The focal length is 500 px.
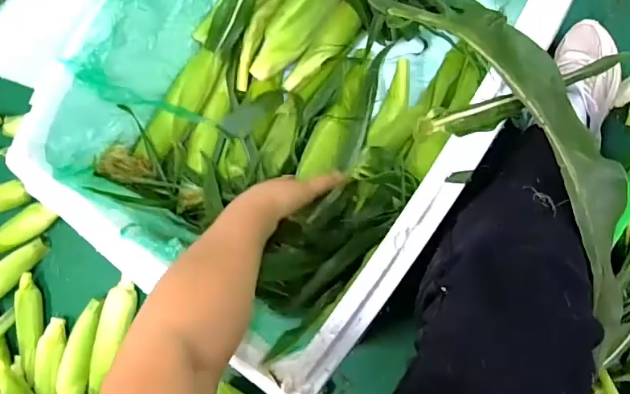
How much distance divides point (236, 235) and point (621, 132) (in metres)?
0.596

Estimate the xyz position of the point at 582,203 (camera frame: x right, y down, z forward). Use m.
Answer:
(0.200, -0.003, 0.330)

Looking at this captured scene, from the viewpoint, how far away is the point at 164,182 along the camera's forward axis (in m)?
0.669

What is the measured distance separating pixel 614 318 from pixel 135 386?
1.174ft

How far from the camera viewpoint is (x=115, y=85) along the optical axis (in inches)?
22.80

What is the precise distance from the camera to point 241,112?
68.7 centimetres

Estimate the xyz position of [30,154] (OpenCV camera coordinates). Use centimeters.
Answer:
(-32.1, -5.9, 49.8)

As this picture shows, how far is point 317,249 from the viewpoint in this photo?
0.597 m

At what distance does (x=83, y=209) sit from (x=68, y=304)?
44.1cm

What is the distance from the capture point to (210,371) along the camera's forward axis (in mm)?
319

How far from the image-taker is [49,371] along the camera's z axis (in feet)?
2.483

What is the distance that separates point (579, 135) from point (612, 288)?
0.121 meters

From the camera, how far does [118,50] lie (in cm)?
55.2

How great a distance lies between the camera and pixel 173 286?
0.336 meters

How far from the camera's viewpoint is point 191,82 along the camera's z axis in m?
0.667

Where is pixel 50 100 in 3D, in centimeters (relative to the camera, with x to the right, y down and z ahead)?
(-30.0, -12.2, 50.9)
